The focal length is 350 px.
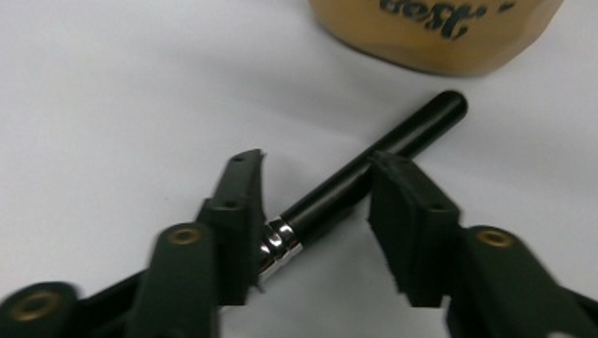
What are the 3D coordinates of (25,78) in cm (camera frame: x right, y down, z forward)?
(-10.3, -3.4, 12.8)

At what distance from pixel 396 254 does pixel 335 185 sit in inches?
1.04

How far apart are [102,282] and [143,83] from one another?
71mm

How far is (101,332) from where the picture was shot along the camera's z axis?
0.06 meters

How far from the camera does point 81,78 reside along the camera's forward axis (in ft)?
0.42

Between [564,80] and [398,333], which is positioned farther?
[564,80]

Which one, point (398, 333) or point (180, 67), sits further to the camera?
point (180, 67)

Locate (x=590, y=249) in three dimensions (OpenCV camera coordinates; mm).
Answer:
(93, 26, 115)

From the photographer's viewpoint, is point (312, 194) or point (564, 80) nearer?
point (312, 194)

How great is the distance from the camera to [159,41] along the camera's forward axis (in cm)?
13.4

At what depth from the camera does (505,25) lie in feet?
0.33

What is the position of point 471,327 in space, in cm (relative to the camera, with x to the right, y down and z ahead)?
(3.0, 2.7, 6.2)

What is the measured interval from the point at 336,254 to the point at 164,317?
71 millimetres

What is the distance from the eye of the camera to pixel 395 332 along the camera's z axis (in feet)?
0.35

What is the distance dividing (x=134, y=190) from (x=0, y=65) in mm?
76

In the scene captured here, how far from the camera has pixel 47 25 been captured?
135 mm

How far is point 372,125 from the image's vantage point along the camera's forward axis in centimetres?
12.6

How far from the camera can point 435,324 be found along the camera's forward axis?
107 mm

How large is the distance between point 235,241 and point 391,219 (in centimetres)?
3.6

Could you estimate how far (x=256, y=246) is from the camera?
82 millimetres

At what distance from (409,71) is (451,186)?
45mm
